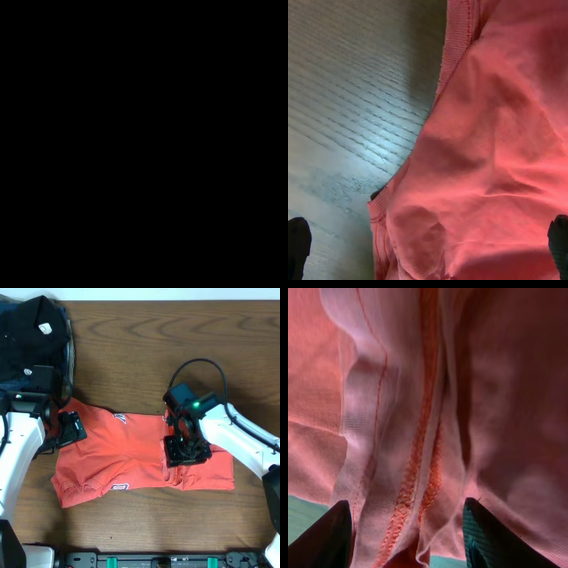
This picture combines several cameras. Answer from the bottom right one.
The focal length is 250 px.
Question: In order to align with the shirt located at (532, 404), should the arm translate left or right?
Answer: Right, that's it.

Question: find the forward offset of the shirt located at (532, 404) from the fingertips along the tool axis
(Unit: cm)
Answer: Around 1.1cm to go.

